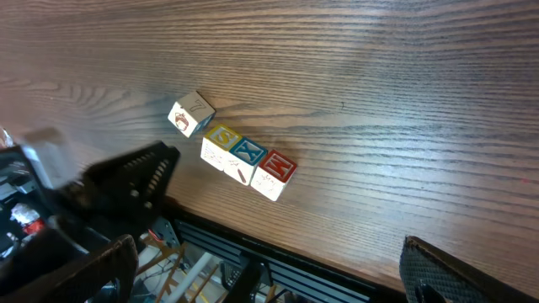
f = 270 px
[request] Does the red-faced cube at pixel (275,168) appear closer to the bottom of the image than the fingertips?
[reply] No.
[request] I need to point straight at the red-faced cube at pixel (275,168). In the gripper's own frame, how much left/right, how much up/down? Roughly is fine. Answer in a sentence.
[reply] The sideways and vertical offset from the gripper's axis to the red-faced cube at pixel (275,168) is 1 centimeter right and 5 centimeters down.
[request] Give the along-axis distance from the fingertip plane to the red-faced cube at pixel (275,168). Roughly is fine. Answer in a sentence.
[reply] The approach-axis offset between the TCP and the red-faced cube at pixel (275,168) is 15 centimeters.
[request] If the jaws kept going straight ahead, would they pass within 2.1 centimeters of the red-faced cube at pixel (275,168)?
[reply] No
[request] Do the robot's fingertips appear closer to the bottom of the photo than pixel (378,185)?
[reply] Yes.
